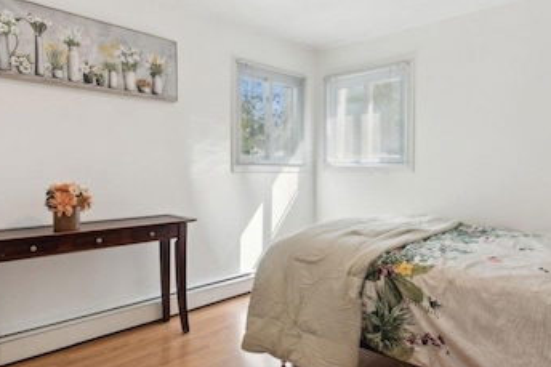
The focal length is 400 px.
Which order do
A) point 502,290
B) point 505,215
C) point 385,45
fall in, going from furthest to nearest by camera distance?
1. point 385,45
2. point 505,215
3. point 502,290

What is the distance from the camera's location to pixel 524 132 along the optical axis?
287 cm

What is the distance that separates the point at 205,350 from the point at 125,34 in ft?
7.04

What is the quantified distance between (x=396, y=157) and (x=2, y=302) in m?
3.08

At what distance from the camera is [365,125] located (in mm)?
3804

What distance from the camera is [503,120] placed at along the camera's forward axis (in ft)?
9.74

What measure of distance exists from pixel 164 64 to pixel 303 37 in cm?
149

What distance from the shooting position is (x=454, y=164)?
10.6ft

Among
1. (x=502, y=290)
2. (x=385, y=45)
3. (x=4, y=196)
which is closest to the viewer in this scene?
(x=502, y=290)

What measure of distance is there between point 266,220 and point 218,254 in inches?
24.1

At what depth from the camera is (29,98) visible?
238cm

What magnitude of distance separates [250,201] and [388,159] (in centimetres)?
133

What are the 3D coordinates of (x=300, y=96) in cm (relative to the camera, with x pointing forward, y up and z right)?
(408, 90, 26)

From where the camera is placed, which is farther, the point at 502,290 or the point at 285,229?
the point at 285,229

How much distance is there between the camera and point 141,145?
2890 millimetres

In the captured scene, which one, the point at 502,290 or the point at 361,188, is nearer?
the point at 502,290

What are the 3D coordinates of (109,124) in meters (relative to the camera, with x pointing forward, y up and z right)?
(2.72, 0.41, -1.12)

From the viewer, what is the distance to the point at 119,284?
281 cm

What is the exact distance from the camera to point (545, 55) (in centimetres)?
276

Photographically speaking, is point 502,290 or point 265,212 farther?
point 265,212

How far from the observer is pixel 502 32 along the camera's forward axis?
2949mm

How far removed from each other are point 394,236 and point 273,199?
1688 millimetres

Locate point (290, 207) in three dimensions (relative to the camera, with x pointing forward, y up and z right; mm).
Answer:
(4020, -235, 159)
